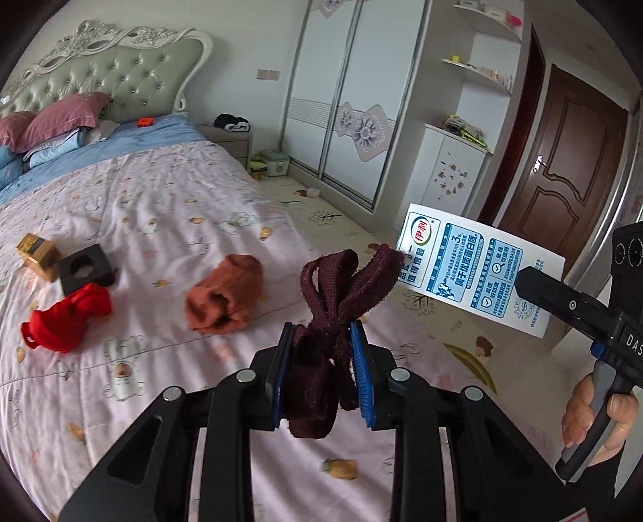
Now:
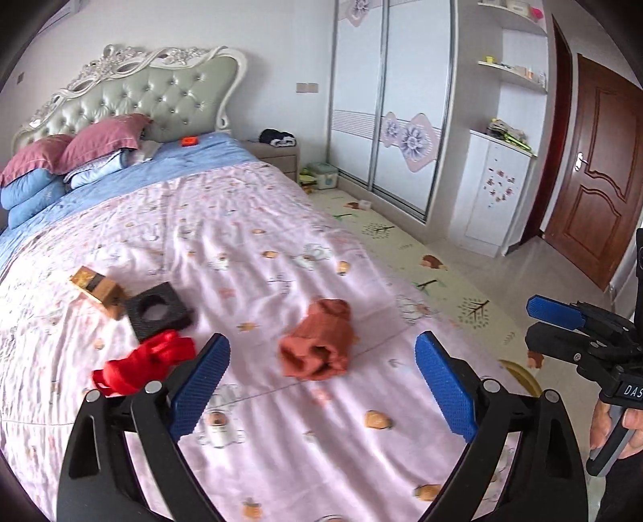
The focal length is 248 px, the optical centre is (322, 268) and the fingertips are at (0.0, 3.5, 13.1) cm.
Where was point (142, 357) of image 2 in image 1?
[63, 307]
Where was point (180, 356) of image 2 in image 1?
[96, 308]
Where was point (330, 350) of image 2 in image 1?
[227, 298]
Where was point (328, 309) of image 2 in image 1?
[234, 262]
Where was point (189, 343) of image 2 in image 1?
[105, 294]
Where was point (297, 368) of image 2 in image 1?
[199, 320]
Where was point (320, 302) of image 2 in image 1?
[229, 256]
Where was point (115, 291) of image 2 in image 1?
[53, 253]
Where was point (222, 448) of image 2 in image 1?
[124, 401]
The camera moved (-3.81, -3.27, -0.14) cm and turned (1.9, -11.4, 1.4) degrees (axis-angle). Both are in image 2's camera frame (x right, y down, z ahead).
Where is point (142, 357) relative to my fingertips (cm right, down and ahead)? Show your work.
Match in image 1: (63, 307)
Lens distortion: too large to triangulate
Depth ≈ 15.3 cm
Right of the camera ≈ -14.7 cm
Down from the camera ≈ 7.3 cm
Offset = (right, down, depth) - fingertips = (-14.7, 7.3, 15.3) - (0.0, 3.5, 13.1) = (-14.7, 3.8, 2.2) cm
Between the fingers? no
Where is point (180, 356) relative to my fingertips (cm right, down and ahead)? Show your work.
Match in image 1: (96, 308)
Lens distortion: too large to triangulate
Depth ≈ 17.4 cm
Right of the camera ≈ -12.0 cm
Down from the camera ≈ 7.4 cm
Offset = (right, down, depth) - fingertips = (-12.0, 7.4, 17.4) - (0.0, 3.5, 13.1) = (-12.0, 3.9, 4.3) cm
Between the fingers? no
